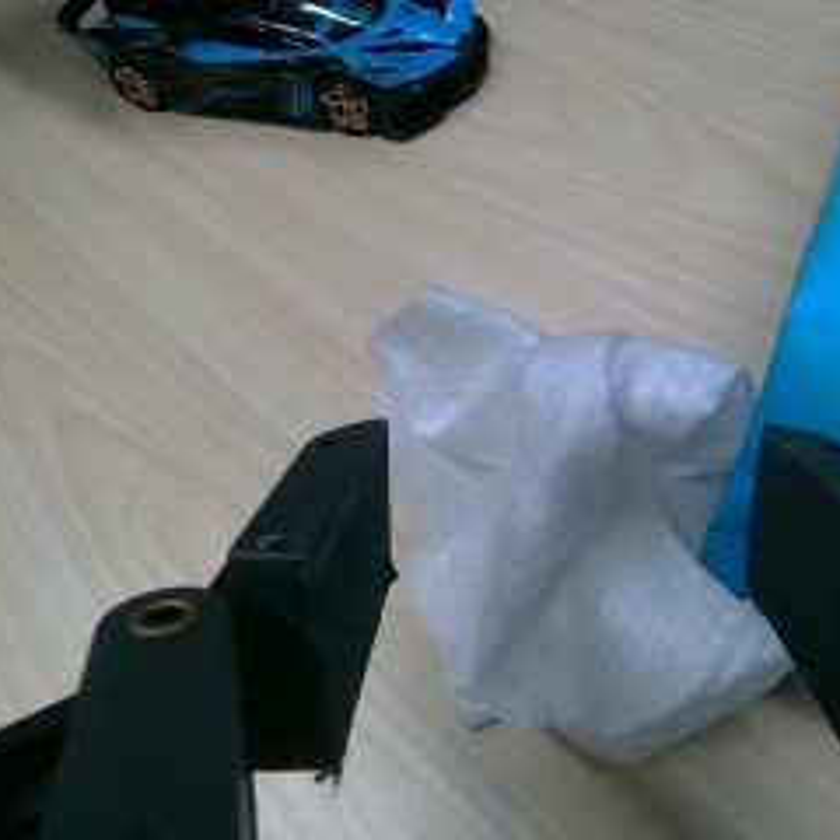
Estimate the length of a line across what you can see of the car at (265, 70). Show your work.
Actual size ≈ 13.6 cm
Opposite edges: (106, 70), (484, 70)
Size in pixels = 484 - 106 = 378 px
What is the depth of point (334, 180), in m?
0.243
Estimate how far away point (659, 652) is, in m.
0.102
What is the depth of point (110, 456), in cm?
19.7
